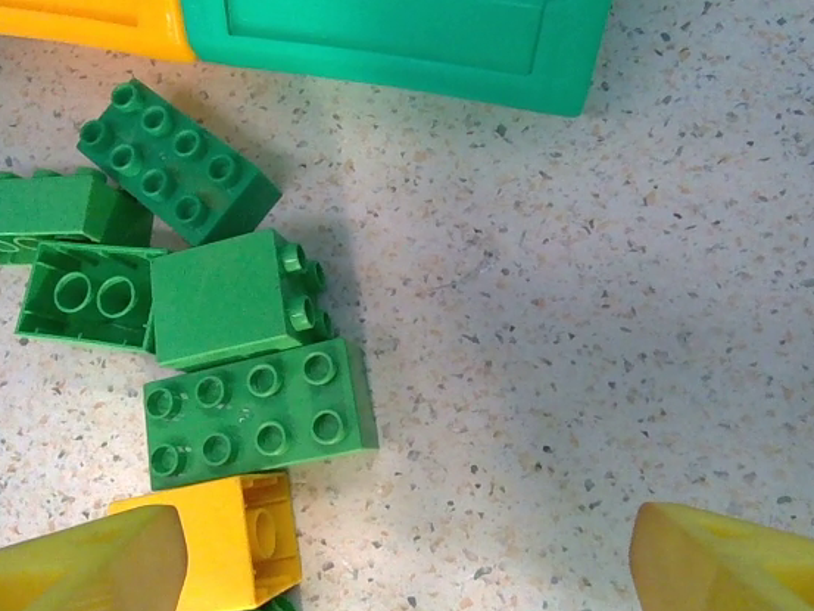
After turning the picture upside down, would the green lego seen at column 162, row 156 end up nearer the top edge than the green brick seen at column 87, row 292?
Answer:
no
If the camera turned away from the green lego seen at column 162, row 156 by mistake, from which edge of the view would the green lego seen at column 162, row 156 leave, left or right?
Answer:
left
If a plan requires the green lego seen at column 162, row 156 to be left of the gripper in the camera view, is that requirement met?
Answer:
yes
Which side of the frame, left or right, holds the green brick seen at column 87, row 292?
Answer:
left
